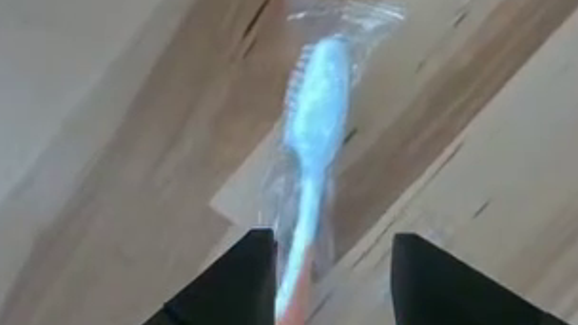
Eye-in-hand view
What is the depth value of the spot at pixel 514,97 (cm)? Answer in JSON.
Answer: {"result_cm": 17.8}
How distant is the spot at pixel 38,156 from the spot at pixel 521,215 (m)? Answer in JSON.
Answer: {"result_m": 0.143}
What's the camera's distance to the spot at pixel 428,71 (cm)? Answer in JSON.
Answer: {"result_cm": 17.1}
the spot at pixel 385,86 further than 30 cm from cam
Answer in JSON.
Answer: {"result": false}
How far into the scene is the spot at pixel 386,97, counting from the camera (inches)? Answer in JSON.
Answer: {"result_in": 6.8}
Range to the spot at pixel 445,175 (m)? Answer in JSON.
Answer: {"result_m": 0.183}
